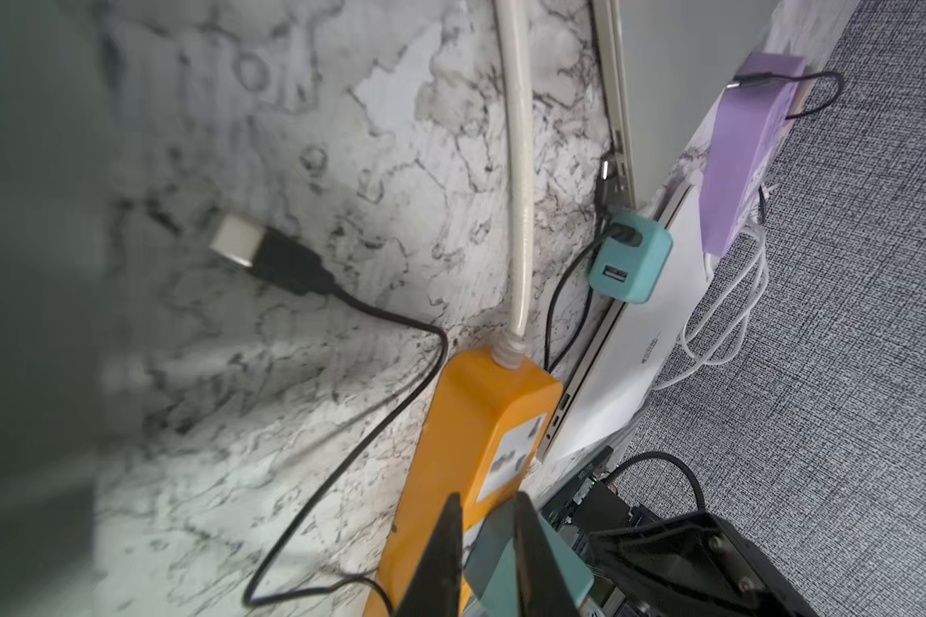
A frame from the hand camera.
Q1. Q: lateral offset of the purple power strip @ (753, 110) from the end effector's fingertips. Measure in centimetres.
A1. right by 17.3

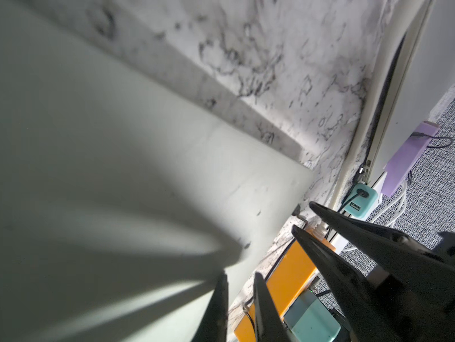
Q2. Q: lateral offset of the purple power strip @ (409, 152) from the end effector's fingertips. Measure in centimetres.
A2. right by 27.7

